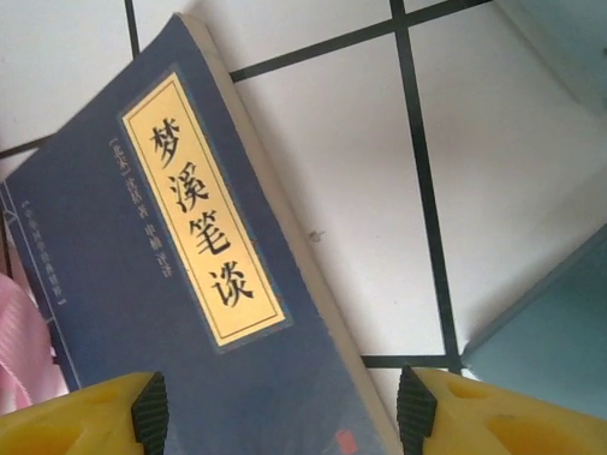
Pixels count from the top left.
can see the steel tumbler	no
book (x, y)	(153, 289)
